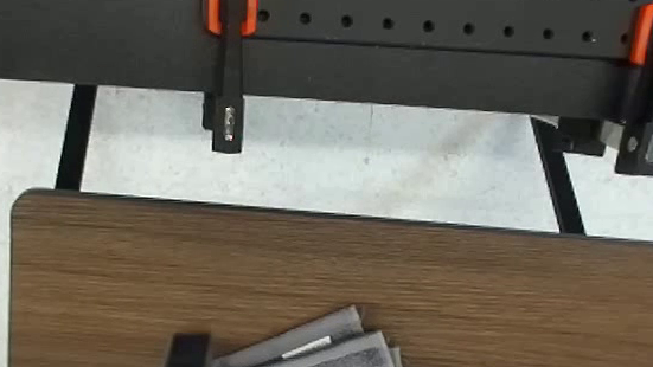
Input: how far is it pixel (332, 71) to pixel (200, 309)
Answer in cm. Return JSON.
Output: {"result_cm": 20.2}
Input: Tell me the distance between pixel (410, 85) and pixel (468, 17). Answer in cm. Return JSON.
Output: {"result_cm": 6.1}
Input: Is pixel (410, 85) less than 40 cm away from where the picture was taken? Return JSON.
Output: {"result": false}
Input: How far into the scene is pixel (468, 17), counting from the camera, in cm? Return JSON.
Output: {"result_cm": 62.4}
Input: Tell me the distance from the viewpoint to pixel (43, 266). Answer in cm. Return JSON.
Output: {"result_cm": 62.8}
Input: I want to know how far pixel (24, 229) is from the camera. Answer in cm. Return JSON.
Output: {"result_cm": 62.0}
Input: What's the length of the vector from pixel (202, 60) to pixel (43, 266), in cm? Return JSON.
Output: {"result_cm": 18.9}
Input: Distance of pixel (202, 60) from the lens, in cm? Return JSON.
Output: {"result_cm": 61.9}
